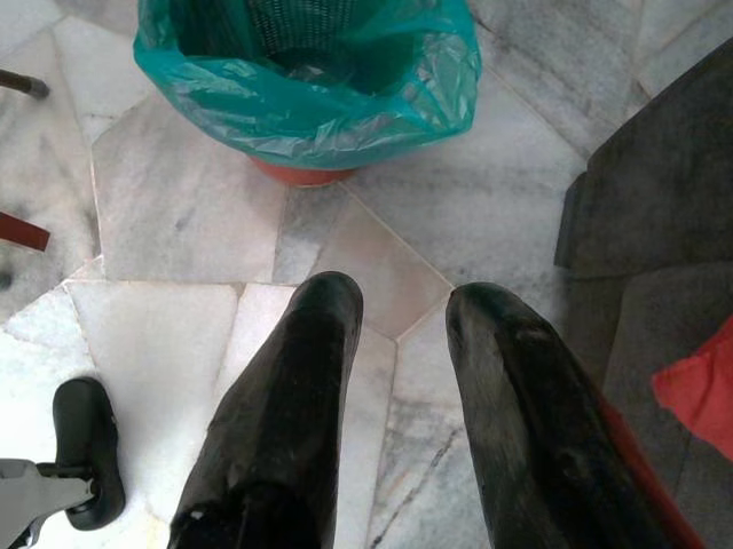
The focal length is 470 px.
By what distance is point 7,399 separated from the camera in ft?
2.011

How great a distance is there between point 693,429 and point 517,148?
0.518 m

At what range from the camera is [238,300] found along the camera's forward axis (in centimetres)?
64.9

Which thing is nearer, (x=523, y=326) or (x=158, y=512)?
(x=523, y=326)

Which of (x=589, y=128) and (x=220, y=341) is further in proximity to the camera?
(x=589, y=128)

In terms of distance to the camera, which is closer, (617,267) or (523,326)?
(523,326)

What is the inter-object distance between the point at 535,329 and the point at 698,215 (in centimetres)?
42.8

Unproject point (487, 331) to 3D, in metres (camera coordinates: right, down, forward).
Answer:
(0.020, 0.010, 0.078)

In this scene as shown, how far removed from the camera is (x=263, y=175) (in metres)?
0.665

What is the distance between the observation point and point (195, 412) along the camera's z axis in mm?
631

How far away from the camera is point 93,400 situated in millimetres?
601

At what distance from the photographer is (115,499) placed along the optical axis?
0.591 meters

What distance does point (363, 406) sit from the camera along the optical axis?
25.86 inches

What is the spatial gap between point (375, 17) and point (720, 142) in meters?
0.349

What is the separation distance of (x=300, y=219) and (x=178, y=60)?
0.998 ft

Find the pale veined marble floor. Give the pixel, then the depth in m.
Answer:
(172, 183), 0.653 m

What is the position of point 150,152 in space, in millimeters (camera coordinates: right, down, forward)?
(-308, -169, 653)

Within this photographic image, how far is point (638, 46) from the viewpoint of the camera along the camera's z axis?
737 mm
